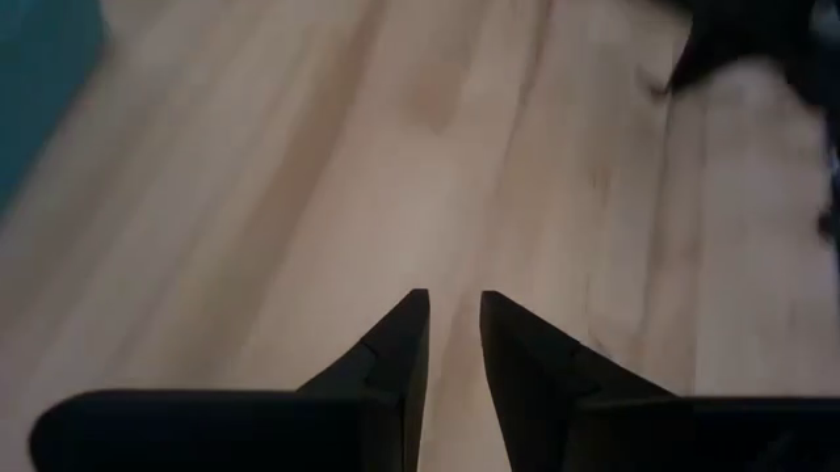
[request] The teal bin at (50,28) — depth?
[reply] 19.5 centimeters
[request] Tell me whether the teal bin at (50,28) is left or right of the end effector.
[reply] Left
